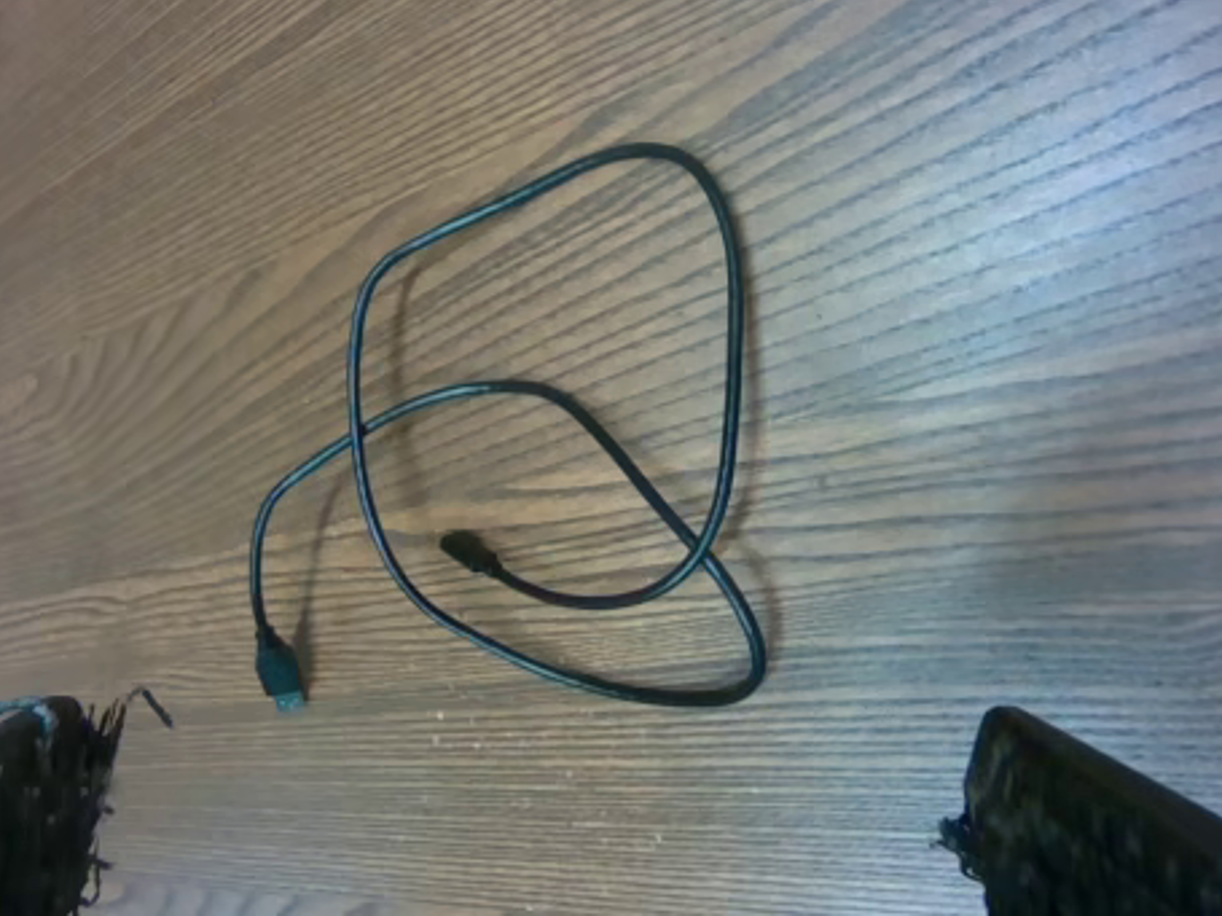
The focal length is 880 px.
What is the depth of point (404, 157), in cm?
34.4
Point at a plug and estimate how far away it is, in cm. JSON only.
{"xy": [277, 662], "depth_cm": 37.7}
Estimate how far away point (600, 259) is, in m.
0.304
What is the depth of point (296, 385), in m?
0.381
